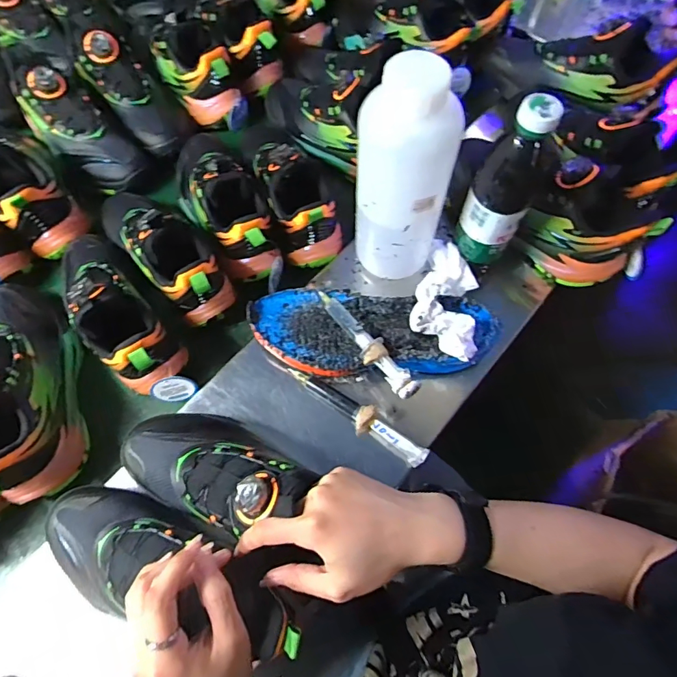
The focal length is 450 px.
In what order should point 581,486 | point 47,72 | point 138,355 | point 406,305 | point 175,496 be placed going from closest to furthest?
point 175,496
point 138,355
point 406,305
point 47,72
point 581,486

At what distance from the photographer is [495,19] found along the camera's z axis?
0.68 m

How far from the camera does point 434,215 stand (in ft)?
1.47

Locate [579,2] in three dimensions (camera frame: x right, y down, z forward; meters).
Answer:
(0.436, -0.606, 0.811)

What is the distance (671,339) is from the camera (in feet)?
2.70

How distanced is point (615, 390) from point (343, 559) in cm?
84.1

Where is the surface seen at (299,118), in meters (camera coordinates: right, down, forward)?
(-0.057, -0.324, 0.661)

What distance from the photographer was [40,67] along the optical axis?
0.59 m

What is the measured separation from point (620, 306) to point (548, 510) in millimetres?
639

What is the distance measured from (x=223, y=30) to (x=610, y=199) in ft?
1.93

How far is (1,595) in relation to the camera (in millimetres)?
713

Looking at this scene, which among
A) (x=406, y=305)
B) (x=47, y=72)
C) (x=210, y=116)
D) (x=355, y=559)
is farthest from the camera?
(x=210, y=116)

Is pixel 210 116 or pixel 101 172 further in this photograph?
pixel 210 116

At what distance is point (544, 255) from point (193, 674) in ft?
1.76

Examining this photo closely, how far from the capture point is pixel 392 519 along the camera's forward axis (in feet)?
1.07

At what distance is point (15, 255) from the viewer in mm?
570

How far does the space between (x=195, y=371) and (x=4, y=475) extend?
21.2 centimetres

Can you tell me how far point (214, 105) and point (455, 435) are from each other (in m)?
0.87

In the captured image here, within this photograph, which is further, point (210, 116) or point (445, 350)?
point (210, 116)

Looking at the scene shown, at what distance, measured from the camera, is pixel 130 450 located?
427 millimetres

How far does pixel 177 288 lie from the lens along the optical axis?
0.49 m

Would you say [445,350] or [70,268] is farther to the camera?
[70,268]

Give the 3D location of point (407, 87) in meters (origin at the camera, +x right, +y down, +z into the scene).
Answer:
(0.055, -0.199, 0.356)
